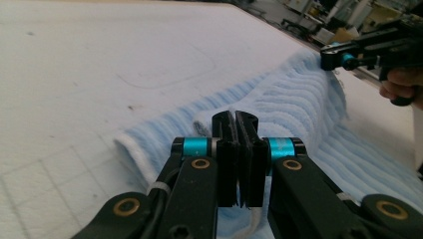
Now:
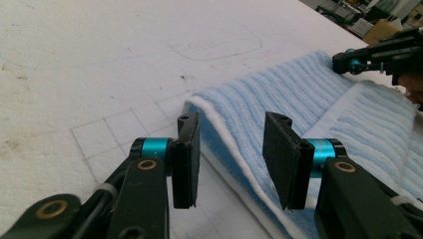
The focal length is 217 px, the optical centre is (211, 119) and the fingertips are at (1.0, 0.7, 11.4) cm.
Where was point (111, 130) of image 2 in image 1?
[47, 172]
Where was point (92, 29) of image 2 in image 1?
[35, 67]
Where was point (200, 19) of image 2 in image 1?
[153, 46]
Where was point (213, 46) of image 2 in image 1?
[165, 72]
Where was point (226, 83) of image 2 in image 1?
[167, 113]
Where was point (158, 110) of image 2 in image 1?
[101, 144]
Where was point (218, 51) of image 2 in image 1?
[170, 77]
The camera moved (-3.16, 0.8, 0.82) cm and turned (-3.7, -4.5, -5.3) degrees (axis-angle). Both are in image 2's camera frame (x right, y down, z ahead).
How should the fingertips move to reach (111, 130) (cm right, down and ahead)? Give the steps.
Same point in image 1: (47, 172)
Lens distortion: small
Corrected for the turn = (47, 172) rotated by (3.7, 4.5, 5.3) degrees = (71, 141)
Disparity in x = 71 - 111 = -40 px
Pixels from centre = 71 - 211 = -140 px
Depth = (focal length * move right - pixels from centre * move ahead) / disparity = (217 * (-3.16) - (-140) * 0.82) / (-40) = (-685.72 - (-114.8)) / (-40) = -570.92 / (-40) = 14.3 cm
Right of the camera = (x - centre x) * depth / focal length = (111 - 211) * 14.3 / 217 = -6.6 cm
Down from the camera = (y - centre y) * depth / focal length = (130 - 119) * 14.3 / 217 = 0.7 cm
From the fingertips = (right, down, depth) - fingertips = (-6.6, 0.7, 14.3) - (1.0, 0.7, 11.4) = (-7.6, 0.0, 2.9) cm
If I closed now, would that point be between the fingertips? no
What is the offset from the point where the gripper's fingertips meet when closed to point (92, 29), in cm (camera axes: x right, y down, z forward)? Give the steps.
Same point in image 1: (35, 67)
Lens distortion: small
Corrected for the turn = (35, 67) rotated by (3.7, 4.5, 5.3) degrees = (64, 41)
Disparity in x = 64 - 92 = -28 px
Pixels from centre = 64 - 211 = -147 px
Depth = (focal length * move right - pixels from centre * move ahead) / disparity = (217 * (-3.16) - (-147) * 0.82) / (-28) = (-685.72 - (-120.54)) / (-28) = -565.18 / (-28) = 20.2 cm
Right of the camera: about -11.2 cm
Down from the camera: about -8.5 cm
From the fingertips = (right, down, depth) - fingertips = (-11.2, -8.5, 20.2) - (1.0, 0.7, 11.4) = (-12.2, -9.2, 8.8) cm
If I closed now, would that point be between the fingertips? no
